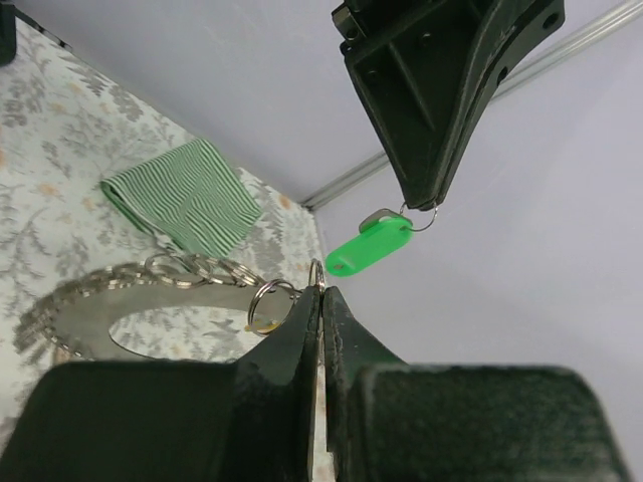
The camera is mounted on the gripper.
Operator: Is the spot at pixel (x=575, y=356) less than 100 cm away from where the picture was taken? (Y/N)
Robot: Y
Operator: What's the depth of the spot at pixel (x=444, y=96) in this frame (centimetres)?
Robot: 18.2 cm
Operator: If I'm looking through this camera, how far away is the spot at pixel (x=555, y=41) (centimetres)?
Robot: 80.3 cm
